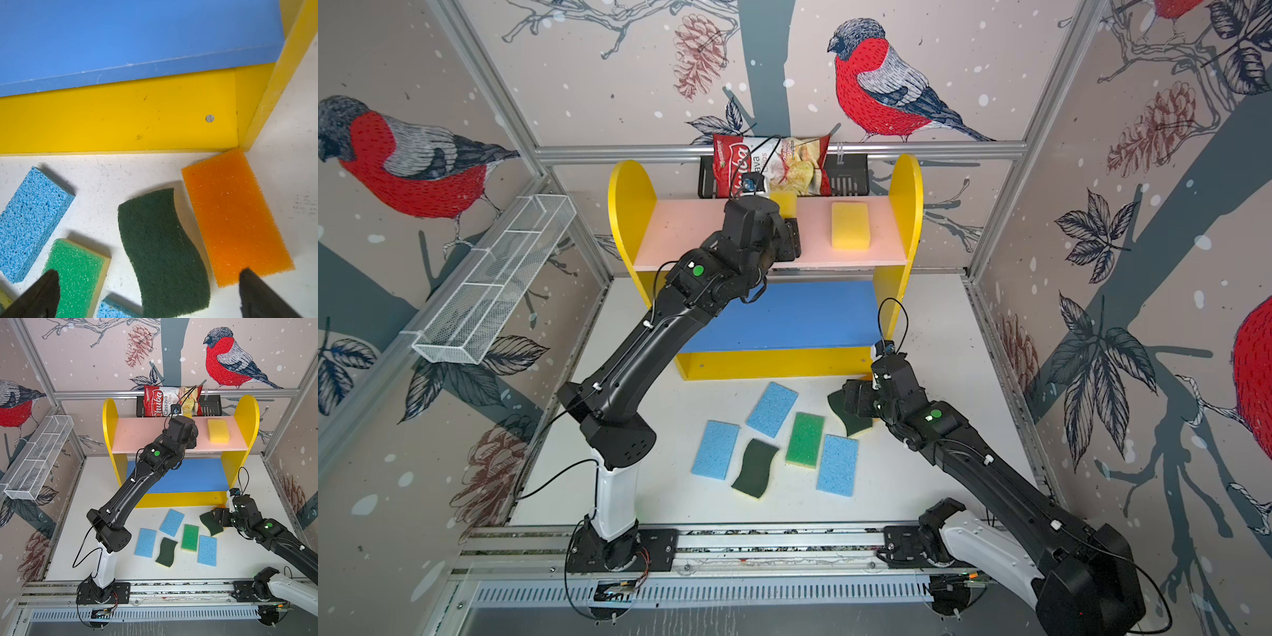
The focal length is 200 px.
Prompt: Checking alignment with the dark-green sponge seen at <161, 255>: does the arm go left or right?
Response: Right

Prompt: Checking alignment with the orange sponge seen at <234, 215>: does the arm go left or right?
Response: Right

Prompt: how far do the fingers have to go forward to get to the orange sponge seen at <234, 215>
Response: ~90 millimeters

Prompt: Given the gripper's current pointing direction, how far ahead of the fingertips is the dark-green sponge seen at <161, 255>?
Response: ~75 millimeters

